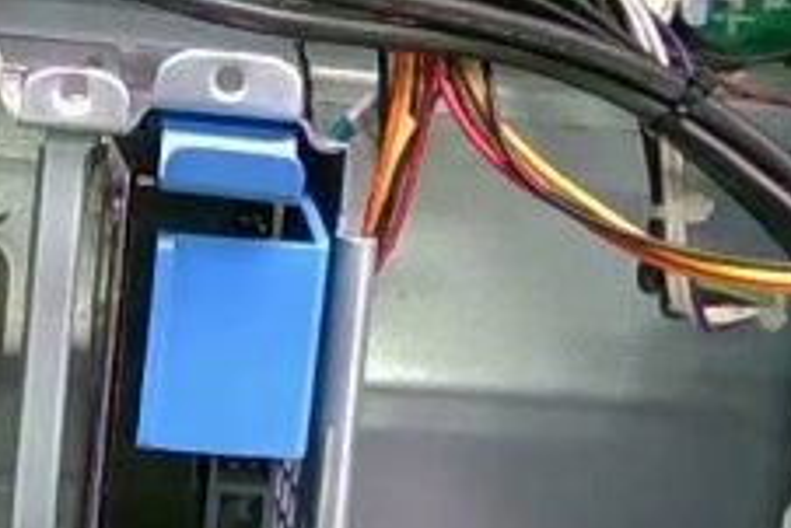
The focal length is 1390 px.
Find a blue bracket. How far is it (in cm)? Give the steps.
Location: (232, 361)
Endpoints: (225, 457), (251, 122)
Span in pixels = sqrt((251 - 225)**2 + (457 - 122)**2) = 336 px
Real span ~ 4.0 cm
Distance = focal length * real span / span in pixels = 1390 * 4.0 / 336 = 16.5 cm
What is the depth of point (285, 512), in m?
0.17
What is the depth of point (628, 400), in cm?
33.8
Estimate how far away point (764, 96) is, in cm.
31.6
